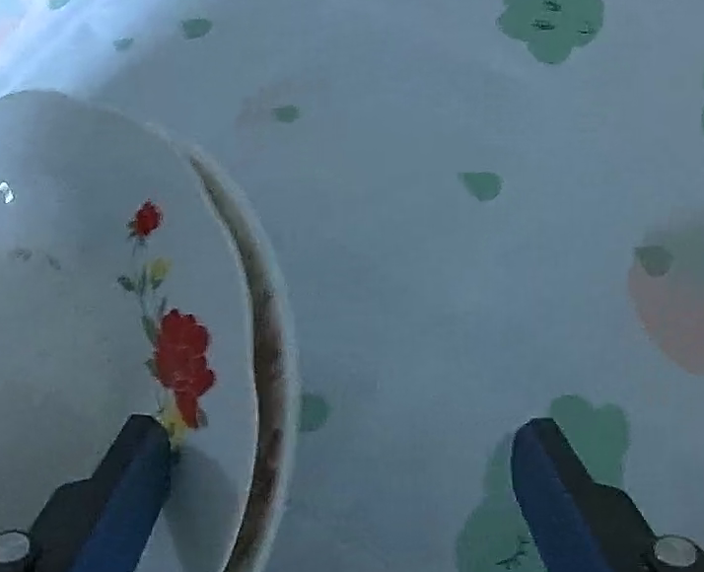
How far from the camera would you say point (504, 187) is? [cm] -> 19.1 cm
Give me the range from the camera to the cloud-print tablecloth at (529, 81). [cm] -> 20.8 cm
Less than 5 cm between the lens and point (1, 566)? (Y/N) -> N
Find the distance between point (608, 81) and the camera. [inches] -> 8.2 in
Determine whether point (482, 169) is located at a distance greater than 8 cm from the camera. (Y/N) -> Y
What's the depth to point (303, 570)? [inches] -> 5.9 in
